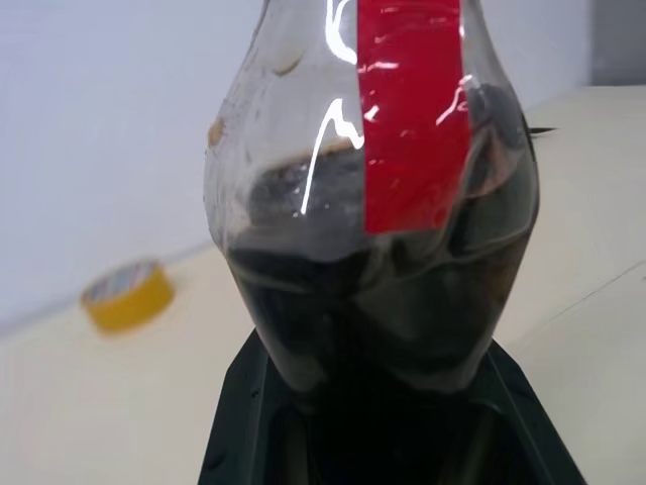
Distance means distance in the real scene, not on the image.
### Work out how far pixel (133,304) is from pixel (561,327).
Roughly 15.9 in.

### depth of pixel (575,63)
Close to 31.9 in.

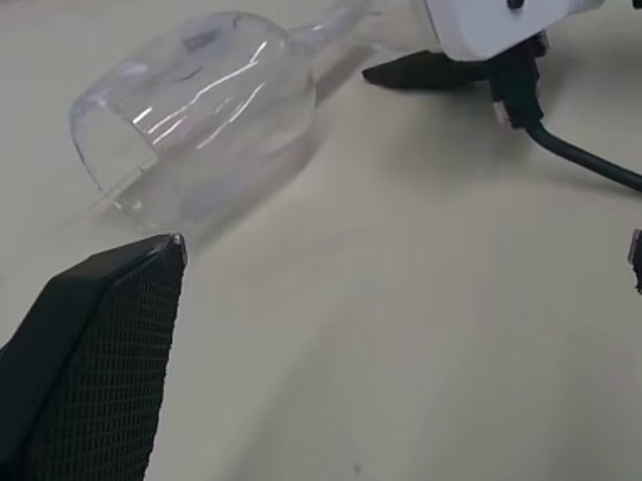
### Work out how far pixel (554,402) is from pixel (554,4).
Roughly 4.9 in.

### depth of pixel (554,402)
Close to 7.1 in.

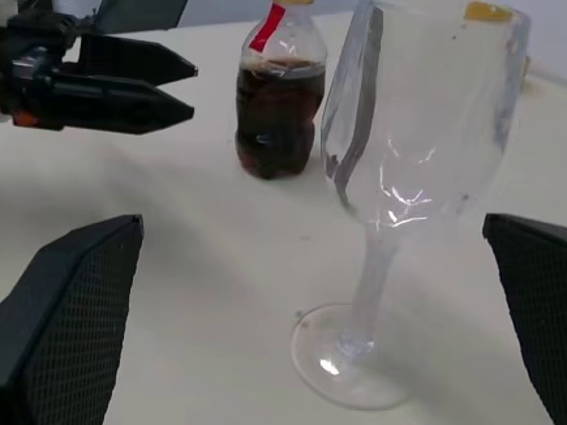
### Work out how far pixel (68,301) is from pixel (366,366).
Roughly 8.9 in.

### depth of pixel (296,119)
Close to 15.4 in.

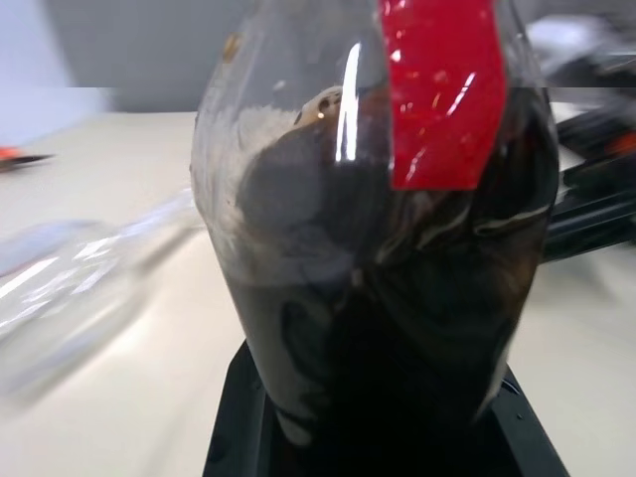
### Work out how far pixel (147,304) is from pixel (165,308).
Roughly 0.6 in.

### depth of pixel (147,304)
Close to 10.4 in.

